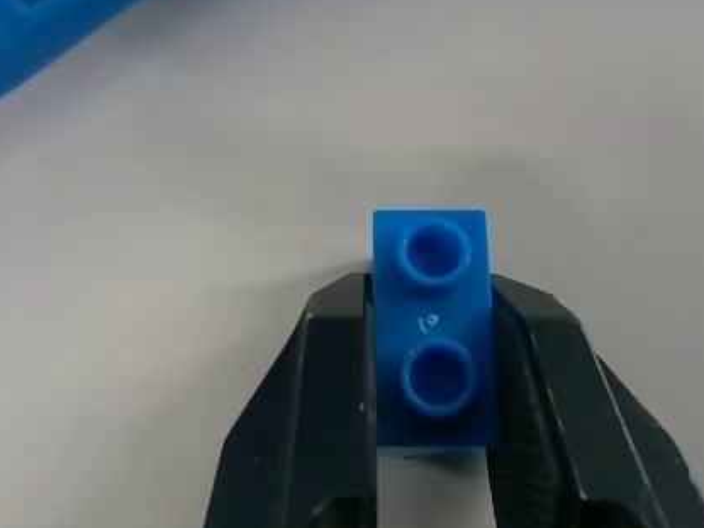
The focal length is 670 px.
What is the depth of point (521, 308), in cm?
8.1
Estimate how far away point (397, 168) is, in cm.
12.0
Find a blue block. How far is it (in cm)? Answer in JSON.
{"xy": [431, 253], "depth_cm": 9.0}
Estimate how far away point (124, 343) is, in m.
0.11
